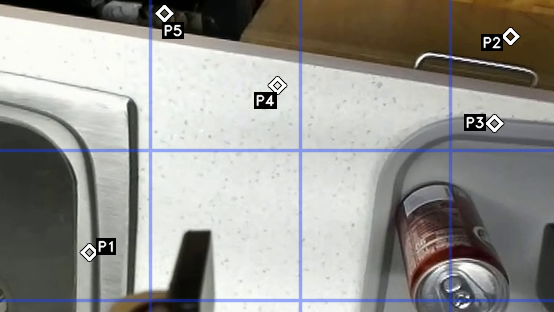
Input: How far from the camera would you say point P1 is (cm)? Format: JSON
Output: {"estimate_cm": 49.1}
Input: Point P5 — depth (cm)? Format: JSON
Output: {"estimate_cm": 81.4}
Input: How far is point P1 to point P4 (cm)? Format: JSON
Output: {"estimate_cm": 21.1}
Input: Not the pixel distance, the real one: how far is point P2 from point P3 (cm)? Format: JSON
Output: {"estimate_cm": 52.3}
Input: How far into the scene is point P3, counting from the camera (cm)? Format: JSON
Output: {"estimate_cm": 40.5}
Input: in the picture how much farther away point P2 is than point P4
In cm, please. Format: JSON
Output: {"estimate_cm": 44.6}
